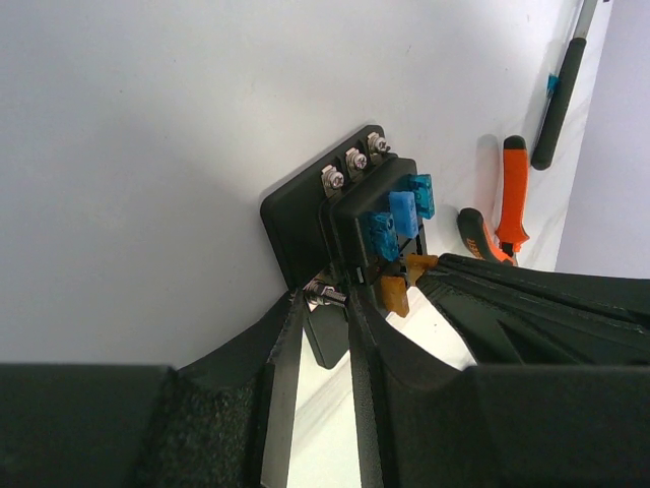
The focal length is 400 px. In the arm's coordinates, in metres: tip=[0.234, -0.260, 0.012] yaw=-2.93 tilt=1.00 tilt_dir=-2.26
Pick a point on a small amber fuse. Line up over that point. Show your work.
Small amber fuse: at (393, 285)
Where the gripper would land: (308, 293)
Error right in the picture ≈ 0.027 m
Error up in the picture ≈ 0.000 m
Picture right, in the arm's axes = (cos(yaw), sin(yaw)) = (cos(-2.93), sin(-2.93)) = (-0.978, -0.210)
Picture up, in the arm's axes = (-sin(yaw), cos(yaw)) = (0.210, -0.978)
Move = error right × picture right + error up × picture up = 0.027 × (-0.978, -0.210) + 0.000 × (0.210, -0.978) = (-0.026, -0.006) m
New position = tip + move = (0.234, -0.260) + (-0.026, -0.006) = (0.208, -0.266) m
Distance to move = √((-0.026)² + (-0.006)²) = 0.027 m
Already lined up (within 0.02 m)? 0.027 ≥ 0.02, so no
